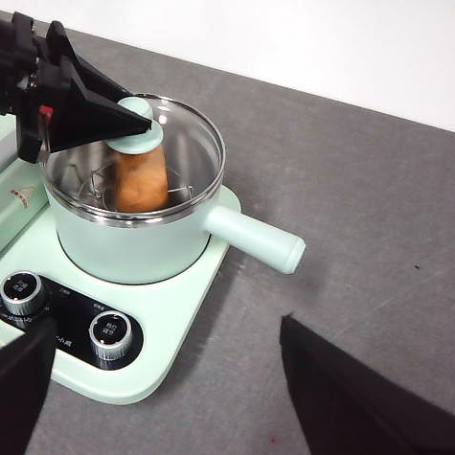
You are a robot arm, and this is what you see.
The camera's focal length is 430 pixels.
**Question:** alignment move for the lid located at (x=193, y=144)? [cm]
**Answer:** right: 2.4, up: 0.1

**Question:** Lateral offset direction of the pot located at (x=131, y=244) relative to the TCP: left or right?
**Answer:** left

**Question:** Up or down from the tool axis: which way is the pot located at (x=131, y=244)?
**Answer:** down

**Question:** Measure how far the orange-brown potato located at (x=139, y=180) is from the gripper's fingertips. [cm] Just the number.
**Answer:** 24.9

